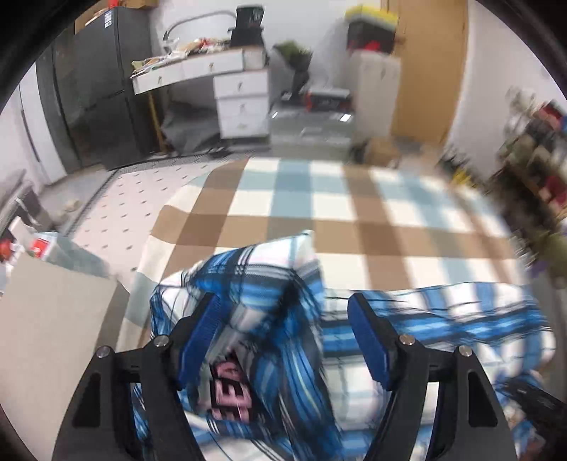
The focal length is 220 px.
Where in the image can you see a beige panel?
(53, 337)

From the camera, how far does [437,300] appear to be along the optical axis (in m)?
0.20

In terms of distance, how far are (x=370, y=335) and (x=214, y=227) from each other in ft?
0.81

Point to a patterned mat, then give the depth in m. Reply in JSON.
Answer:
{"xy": [134, 205], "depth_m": 1.000}

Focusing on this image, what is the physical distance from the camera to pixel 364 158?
3.763 ft

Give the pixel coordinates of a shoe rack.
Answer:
(532, 159)

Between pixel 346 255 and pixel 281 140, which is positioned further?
pixel 281 140

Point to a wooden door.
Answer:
(425, 71)

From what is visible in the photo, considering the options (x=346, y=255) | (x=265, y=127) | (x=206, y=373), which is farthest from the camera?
(x=265, y=127)

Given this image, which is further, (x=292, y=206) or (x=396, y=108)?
(x=396, y=108)

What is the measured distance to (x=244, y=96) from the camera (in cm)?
106.6

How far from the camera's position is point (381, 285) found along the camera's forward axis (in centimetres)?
23.0

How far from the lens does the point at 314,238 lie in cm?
27.5

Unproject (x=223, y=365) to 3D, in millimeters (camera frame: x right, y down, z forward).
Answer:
(-43, 90, 138)

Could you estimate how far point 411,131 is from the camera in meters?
1.57

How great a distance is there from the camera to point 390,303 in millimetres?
204

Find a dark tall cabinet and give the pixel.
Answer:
[96, 88]

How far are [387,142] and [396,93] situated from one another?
35.3cm

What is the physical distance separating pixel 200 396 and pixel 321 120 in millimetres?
1155

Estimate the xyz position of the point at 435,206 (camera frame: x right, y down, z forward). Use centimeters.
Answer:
(27.8, -6.6, 32.7)

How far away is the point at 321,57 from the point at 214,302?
1760 millimetres

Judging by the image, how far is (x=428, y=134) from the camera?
61.39 inches
